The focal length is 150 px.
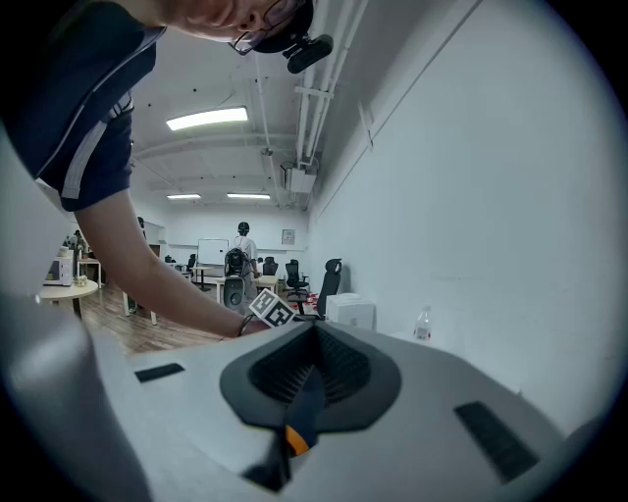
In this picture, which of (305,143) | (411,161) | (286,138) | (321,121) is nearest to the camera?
(411,161)

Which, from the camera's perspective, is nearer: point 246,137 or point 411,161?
point 411,161

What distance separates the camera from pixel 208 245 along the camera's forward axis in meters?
4.378

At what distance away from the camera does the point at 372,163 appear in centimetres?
106.6

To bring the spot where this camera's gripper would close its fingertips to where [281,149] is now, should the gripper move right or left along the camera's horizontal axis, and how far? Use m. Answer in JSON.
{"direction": "left", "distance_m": 0.619}

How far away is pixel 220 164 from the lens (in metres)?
2.997

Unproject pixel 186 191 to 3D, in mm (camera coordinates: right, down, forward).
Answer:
(-4007, -1813, 3667)

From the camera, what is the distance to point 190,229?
13.989 feet

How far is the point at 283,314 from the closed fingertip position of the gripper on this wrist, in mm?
243

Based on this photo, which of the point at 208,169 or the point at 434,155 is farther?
the point at 208,169

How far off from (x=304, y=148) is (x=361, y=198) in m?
1.570

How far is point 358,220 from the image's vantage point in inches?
52.97

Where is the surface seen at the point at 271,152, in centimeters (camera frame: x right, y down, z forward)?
(-67.1, -153.7, 206.6)

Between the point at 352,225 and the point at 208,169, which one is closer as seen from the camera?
the point at 352,225

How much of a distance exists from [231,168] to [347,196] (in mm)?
3282

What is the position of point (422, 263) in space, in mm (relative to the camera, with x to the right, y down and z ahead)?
(525, 70, 618)

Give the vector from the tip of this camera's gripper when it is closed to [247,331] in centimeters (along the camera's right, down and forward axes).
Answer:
(-15.1, 14.7, 20.4)

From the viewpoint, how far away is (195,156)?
258.7 cm

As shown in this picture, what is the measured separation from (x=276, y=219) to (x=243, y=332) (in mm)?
4638

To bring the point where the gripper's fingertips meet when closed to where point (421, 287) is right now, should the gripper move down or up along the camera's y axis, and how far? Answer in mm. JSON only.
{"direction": "down", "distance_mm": 136}

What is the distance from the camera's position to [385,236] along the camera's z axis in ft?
3.060

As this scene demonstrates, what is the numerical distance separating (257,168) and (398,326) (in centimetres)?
403.4

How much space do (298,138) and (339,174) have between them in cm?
74.9

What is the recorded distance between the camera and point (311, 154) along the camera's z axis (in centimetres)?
207.5

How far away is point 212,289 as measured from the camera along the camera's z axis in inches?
156.22

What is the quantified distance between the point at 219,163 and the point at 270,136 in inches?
64.44

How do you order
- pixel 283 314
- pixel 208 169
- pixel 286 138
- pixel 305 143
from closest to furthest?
pixel 283 314 < pixel 305 143 < pixel 286 138 < pixel 208 169
